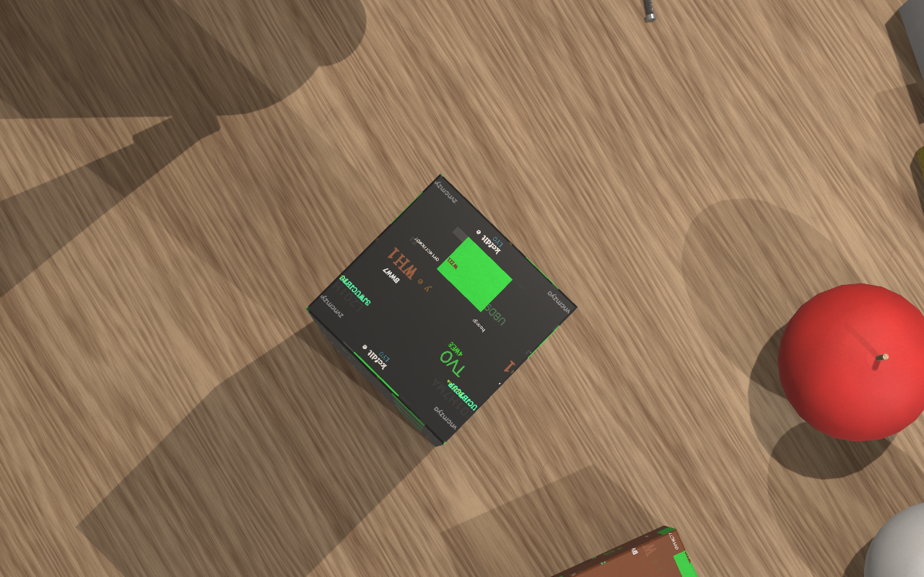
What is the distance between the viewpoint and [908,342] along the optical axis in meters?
0.698

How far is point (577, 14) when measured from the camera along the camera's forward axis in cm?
77.2

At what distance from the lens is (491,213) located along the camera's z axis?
761 millimetres

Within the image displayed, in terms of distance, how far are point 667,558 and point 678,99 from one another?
21.5 cm

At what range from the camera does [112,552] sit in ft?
2.428

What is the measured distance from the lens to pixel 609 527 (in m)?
0.748

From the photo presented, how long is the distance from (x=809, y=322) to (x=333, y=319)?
240mm

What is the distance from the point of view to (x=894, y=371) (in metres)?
0.695

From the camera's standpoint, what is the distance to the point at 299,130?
762mm

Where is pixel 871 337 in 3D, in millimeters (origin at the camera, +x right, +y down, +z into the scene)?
(174, 21, 696)

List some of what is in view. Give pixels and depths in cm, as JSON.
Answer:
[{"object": "box", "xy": [439, 311], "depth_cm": 57.3}]

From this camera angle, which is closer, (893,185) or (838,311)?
(838,311)

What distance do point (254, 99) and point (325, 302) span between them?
0.716 feet

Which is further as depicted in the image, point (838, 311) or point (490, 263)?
point (838, 311)

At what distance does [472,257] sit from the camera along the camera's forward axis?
0.575 metres

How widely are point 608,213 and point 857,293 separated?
12.1 cm

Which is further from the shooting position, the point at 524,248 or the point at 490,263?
the point at 524,248

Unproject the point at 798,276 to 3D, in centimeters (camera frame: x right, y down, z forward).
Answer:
(15.7, -0.6, 76.3)
